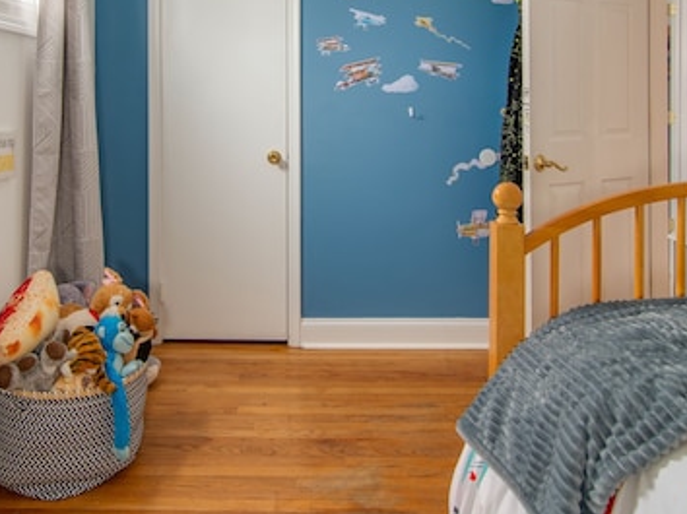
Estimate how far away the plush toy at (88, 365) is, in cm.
208.6
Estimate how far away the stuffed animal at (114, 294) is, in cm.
244.7
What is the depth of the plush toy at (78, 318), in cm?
229.1
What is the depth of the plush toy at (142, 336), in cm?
234.2
